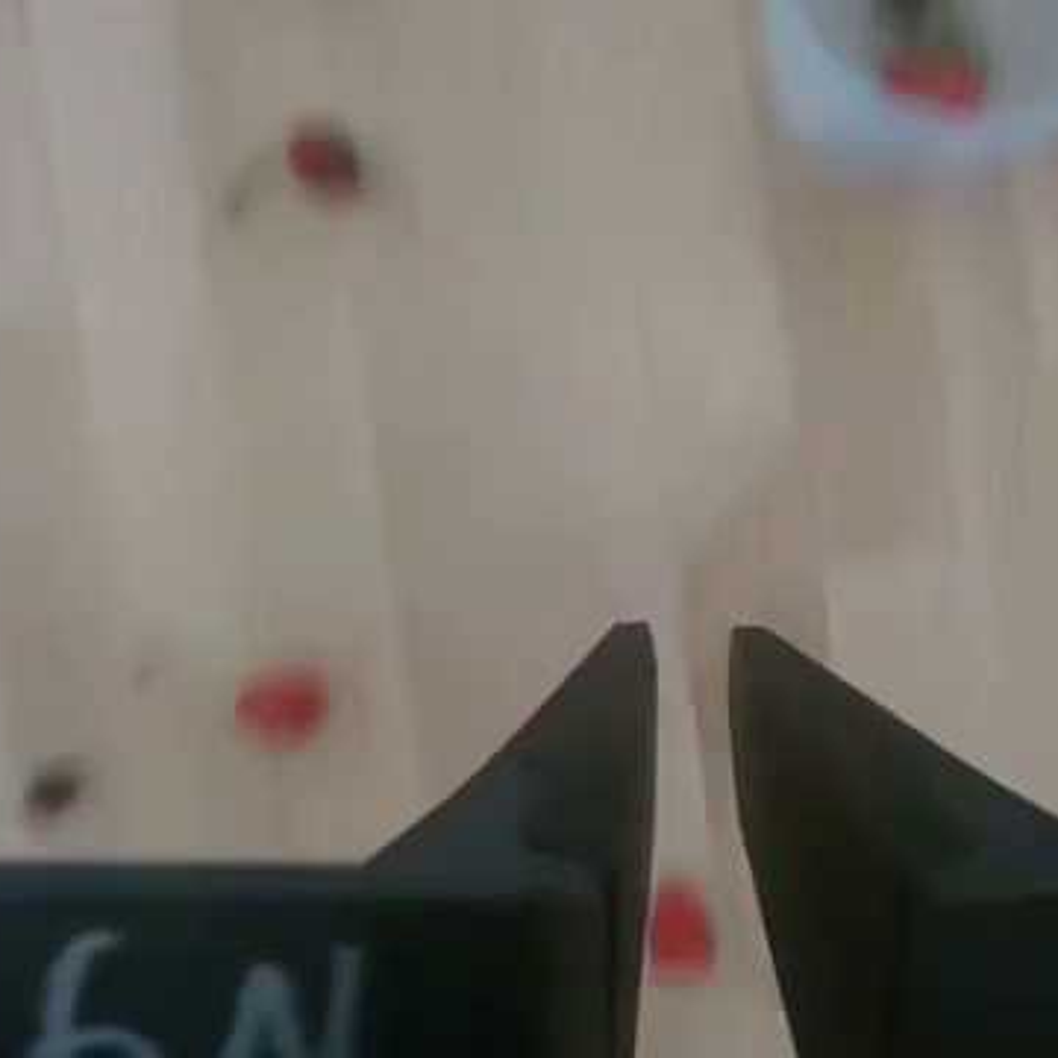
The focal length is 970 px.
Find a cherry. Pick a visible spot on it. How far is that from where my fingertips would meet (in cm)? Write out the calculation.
Where the fingertips would meet: at (701, 697), depth ≈ 10.9 cm
Cherry: at (680, 927), depth ≈ 31.5 cm
Ahead = object depth − fingertip depth = 31.5 − 10.9 = 20.6 cm
Right of the fingertips ≈ 1.3 cm
Down from the fingertips ≈ 11.0 cm
Distance = √(ahead² + right² + down²) = √(20.6² + 1.3² + 11.0²) = 23.4 cm
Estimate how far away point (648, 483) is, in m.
0.314
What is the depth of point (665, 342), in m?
0.313
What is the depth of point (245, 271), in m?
0.319
